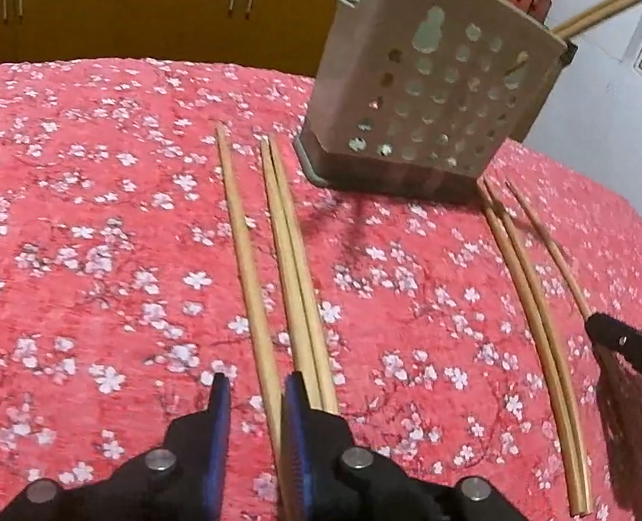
Prompt: the depth at the spot at pixel x=107, y=229? Tell me briefly.
Response: It's about 15.9 cm away.

Prompt: what's the real distance the spot at pixel x=346, y=473 to the spot at pixel x=107, y=229
Tell me briefly.
Response: I'd say 14.7 cm.

Prompt: How far off is the spot at pixel x=19, y=176 from the spot at pixel x=344, y=268? Tell me briefly.
Response: Just about 18.3 cm.

